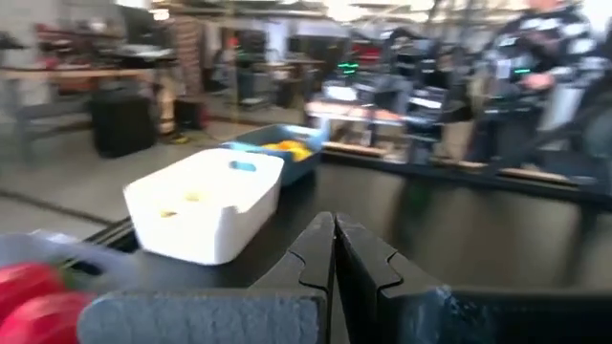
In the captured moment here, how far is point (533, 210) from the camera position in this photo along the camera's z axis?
0.562m

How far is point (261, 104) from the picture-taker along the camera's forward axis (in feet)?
15.058

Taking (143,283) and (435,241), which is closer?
(143,283)

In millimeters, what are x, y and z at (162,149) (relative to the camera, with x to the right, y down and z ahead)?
(-1628, -279, 3441)

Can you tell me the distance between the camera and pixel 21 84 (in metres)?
2.665

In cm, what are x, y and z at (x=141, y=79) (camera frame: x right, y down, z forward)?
(-200.7, -114.0, 369.5)

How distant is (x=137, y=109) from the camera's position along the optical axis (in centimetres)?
323.8

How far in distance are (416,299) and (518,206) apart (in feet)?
2.127

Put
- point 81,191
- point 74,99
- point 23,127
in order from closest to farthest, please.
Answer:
point 81,191
point 23,127
point 74,99

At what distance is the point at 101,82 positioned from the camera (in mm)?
3370

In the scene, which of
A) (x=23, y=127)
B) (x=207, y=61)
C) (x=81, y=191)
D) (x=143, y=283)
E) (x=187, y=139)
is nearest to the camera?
(x=143, y=283)

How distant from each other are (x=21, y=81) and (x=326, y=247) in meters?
3.671

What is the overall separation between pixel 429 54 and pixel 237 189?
0.427 m

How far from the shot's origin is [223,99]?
4620mm

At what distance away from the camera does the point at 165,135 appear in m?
3.829

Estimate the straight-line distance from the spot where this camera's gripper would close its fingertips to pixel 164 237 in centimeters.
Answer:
31.1

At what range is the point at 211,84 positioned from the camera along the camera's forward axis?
179.70 inches

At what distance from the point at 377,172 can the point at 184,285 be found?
48.9 centimetres

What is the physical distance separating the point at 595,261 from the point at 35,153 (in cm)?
413.0

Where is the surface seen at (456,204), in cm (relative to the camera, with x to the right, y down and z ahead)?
(27.2, 5.6, 56.5)

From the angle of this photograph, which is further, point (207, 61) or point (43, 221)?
point (207, 61)

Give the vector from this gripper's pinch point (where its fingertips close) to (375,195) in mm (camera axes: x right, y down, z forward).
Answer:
(117, 20, 476)

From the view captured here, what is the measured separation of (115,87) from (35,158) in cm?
108.0

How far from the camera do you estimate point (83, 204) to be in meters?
2.165

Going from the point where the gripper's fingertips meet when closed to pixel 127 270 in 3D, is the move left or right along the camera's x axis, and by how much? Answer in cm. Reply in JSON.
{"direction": "left", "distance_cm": 15.5}

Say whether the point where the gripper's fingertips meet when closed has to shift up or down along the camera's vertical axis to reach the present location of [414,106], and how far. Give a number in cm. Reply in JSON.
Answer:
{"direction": "up", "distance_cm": 14.3}

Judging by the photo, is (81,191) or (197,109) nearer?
(81,191)
